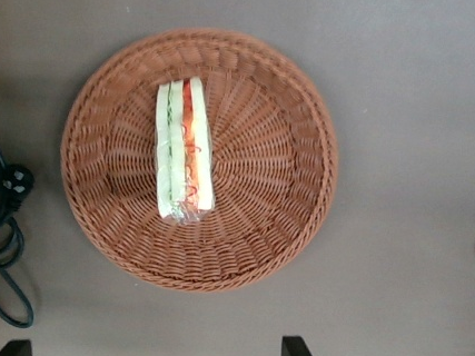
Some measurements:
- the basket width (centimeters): 29.0
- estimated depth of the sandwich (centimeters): 41.2
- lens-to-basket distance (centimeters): 49.7
